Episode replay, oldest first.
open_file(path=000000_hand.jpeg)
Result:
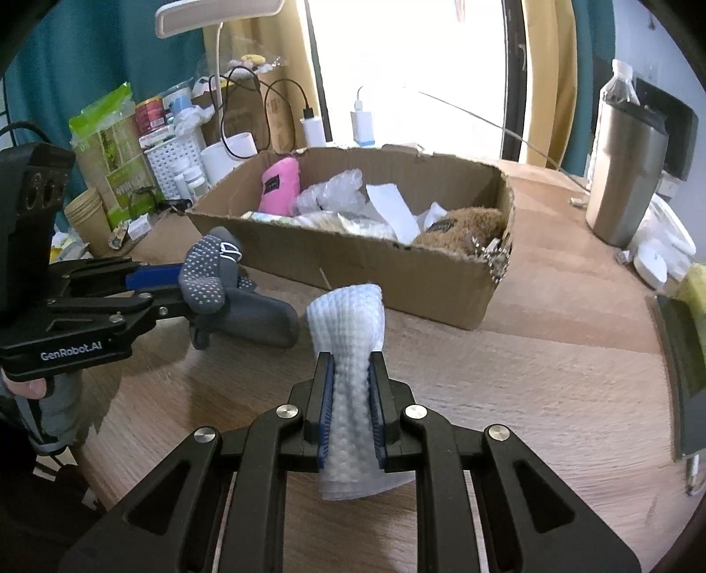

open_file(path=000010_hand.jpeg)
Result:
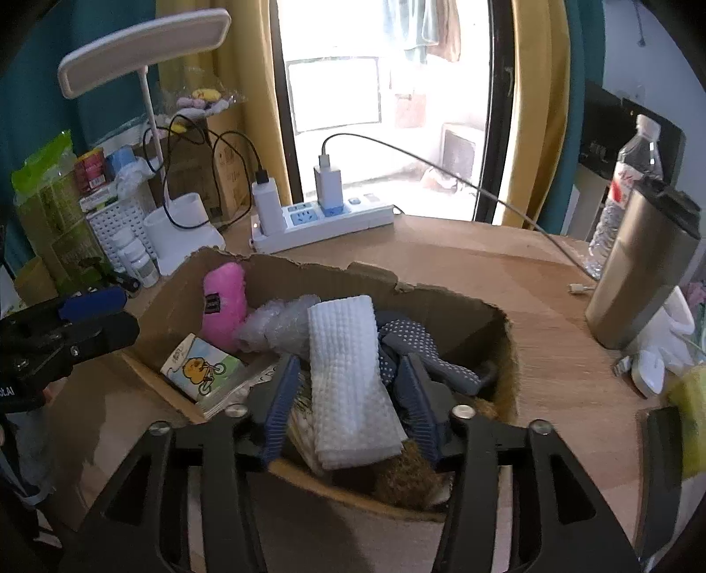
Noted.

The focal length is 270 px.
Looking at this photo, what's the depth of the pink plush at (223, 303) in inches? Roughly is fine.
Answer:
8
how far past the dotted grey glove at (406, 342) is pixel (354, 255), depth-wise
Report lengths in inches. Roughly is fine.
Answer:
7
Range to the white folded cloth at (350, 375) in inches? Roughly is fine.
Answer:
5
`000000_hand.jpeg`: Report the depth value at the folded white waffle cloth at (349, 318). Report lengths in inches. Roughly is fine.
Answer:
5
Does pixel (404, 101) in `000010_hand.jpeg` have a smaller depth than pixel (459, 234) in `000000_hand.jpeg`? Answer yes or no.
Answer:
no
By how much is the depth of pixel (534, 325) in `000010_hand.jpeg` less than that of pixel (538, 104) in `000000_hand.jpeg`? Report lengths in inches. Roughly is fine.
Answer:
13
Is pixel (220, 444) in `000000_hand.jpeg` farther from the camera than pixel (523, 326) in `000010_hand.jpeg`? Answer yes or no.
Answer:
no
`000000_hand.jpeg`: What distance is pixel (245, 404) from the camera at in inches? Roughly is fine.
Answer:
6
